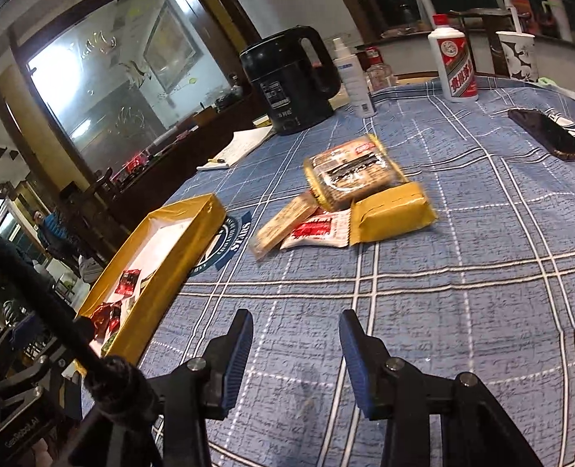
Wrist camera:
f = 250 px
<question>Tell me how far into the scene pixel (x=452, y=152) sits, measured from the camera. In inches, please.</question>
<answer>9.5 inches</answer>
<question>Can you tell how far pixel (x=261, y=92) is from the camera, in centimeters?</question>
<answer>50.7 centimeters</answer>
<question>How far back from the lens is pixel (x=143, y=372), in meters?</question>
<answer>0.214 meters</answer>
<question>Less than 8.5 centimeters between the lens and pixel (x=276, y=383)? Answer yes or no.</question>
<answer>No</answer>
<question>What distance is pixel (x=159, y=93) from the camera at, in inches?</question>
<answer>51.9 inches</answer>
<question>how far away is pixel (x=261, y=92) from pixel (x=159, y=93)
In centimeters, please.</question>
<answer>127.4 centimeters</answer>
